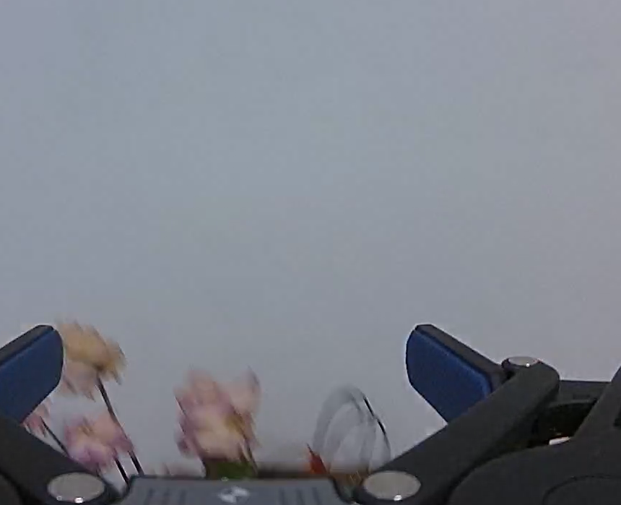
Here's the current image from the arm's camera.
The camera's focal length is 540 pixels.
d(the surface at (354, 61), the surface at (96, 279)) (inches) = 18
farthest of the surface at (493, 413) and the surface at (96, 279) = surface at (96, 279)
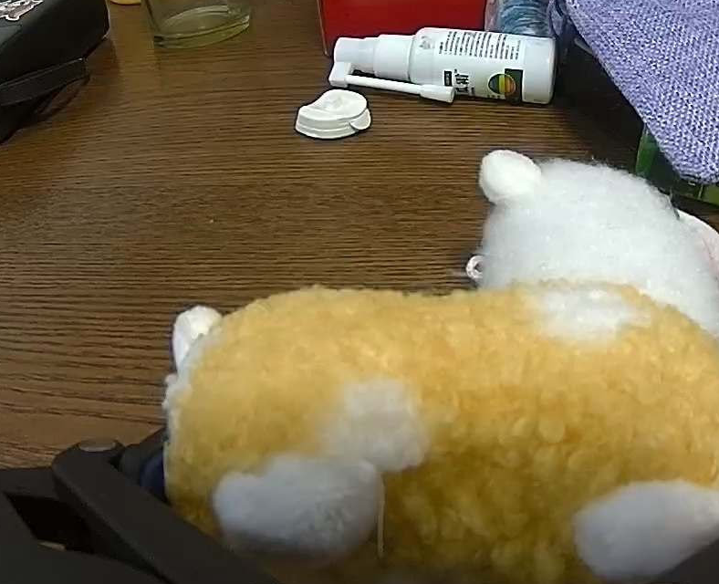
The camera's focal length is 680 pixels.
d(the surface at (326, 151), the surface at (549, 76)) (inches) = 4
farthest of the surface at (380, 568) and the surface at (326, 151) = surface at (326, 151)
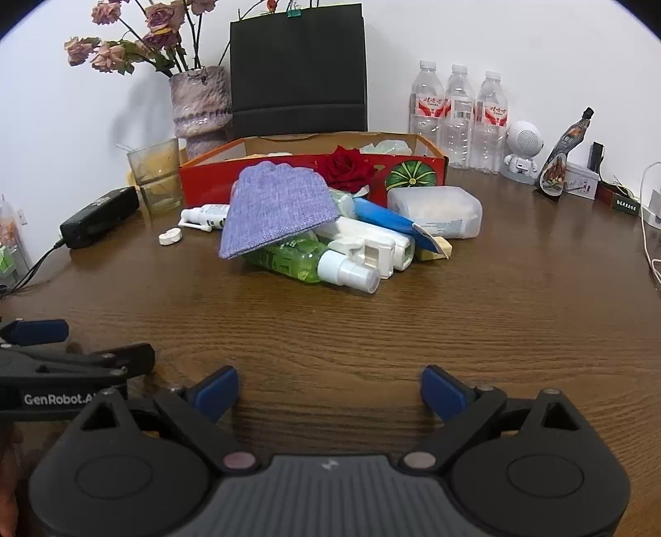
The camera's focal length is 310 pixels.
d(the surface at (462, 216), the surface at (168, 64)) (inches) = 24
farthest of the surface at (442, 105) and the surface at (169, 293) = surface at (442, 105)
